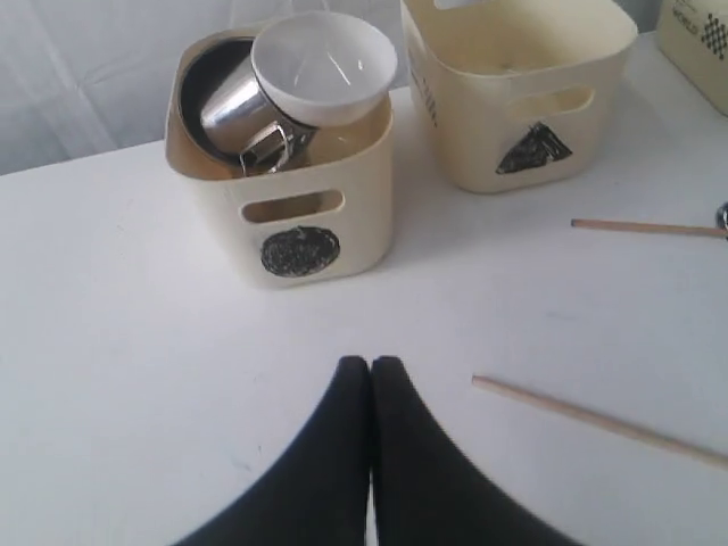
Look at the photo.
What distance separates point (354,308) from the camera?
Approximately 48.4 centimeters
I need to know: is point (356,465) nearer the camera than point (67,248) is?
Yes
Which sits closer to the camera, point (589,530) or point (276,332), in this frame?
Point (589,530)
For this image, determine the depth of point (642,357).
Approximately 42.1 centimeters
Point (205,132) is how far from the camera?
Approximately 46.1 centimeters
